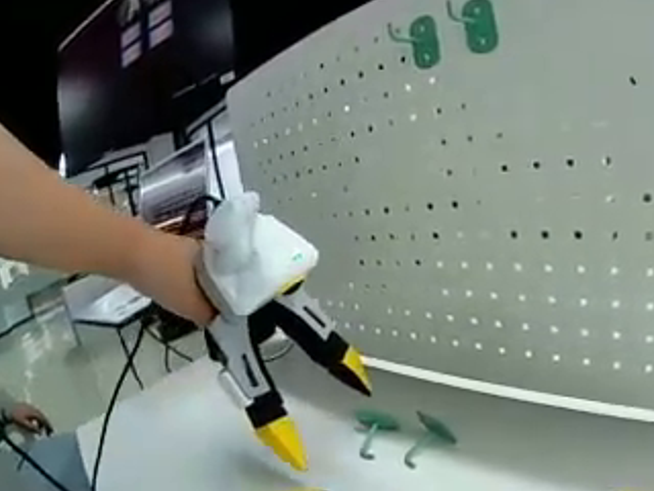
Could you figure out which of pixel (x=622, y=37) and pixel (x=454, y=375) is farther away? Tell me briefly.
Answer: Out of pixel (x=622, y=37) and pixel (x=454, y=375), the one further from the camera is pixel (x=454, y=375).
Could you figure out which of pixel (x=495, y=136) and pixel (x=446, y=246) is farther away? Tell me briefly.
Answer: Out of pixel (x=495, y=136) and pixel (x=446, y=246), the one further from the camera is pixel (x=446, y=246).
Could you figure out which of pixel (x=156, y=477) and pixel (x=652, y=43) is farther away? Tell me briefly.
Answer: Out of pixel (x=156, y=477) and pixel (x=652, y=43), the one further from the camera is pixel (x=156, y=477).
What's the depth of pixel (x=640, y=213) in this frame? No need to be exact. Tell me briefly.
Answer: Relative to the camera, pixel (x=640, y=213) sits at a depth of 22 cm.
